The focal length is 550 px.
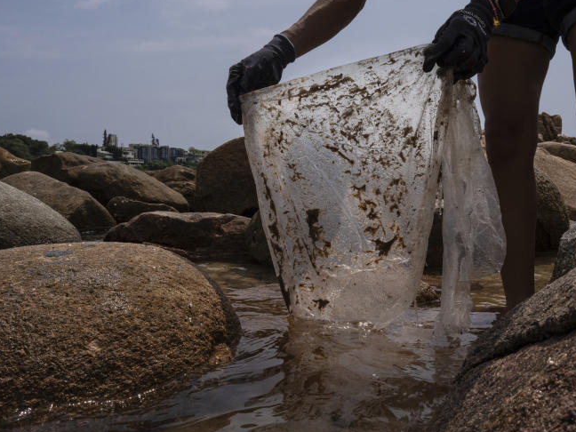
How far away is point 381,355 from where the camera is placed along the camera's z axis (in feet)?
8.17

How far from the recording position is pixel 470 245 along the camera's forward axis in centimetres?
207

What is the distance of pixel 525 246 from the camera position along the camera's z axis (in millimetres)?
2355

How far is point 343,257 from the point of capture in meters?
2.32

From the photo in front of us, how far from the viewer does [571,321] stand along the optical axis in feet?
3.99

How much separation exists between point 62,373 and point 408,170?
1.51m

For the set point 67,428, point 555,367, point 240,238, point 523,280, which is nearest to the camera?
point 555,367

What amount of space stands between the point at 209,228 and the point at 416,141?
4931 mm

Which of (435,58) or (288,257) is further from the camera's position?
(288,257)

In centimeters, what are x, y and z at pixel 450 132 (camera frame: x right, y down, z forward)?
(64, -33, 211)

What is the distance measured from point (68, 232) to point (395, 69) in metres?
6.15

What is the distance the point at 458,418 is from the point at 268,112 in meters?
1.62

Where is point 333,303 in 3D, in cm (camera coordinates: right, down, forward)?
(20, 38, 236)

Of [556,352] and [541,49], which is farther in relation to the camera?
[541,49]

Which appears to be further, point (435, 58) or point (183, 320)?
point (183, 320)

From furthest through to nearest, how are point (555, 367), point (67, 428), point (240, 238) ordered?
1. point (240, 238)
2. point (67, 428)
3. point (555, 367)

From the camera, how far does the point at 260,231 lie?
5.99 meters

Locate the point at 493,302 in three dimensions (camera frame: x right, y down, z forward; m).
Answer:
(1.48, 0.62, 3.86)

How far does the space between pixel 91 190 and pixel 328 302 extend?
11.8m

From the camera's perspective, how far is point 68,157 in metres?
14.8

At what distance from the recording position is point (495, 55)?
95.6 inches

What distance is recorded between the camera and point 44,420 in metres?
1.97

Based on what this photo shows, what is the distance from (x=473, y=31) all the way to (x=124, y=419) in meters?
1.83
